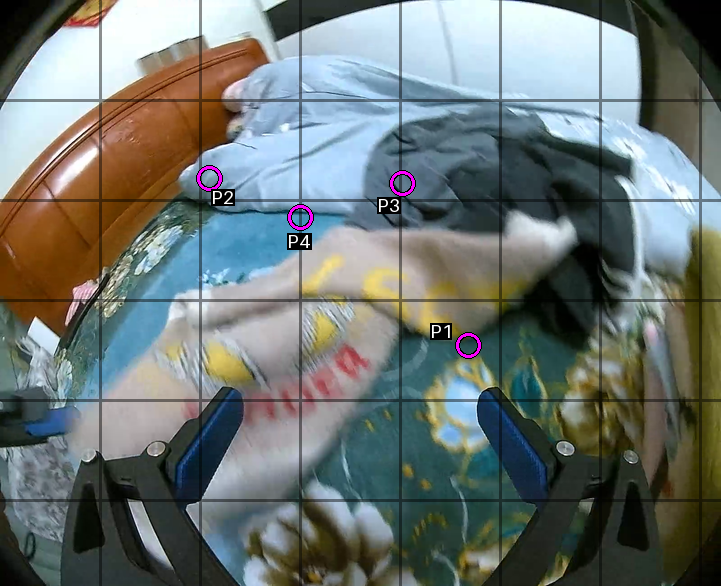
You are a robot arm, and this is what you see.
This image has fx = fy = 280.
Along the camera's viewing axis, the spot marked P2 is 0.58 m out.
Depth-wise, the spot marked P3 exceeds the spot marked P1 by 0.09 m.
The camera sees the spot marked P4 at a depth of 0.49 m.
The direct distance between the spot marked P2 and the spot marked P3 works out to 0.53 m.
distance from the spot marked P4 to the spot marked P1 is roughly 0.38 m
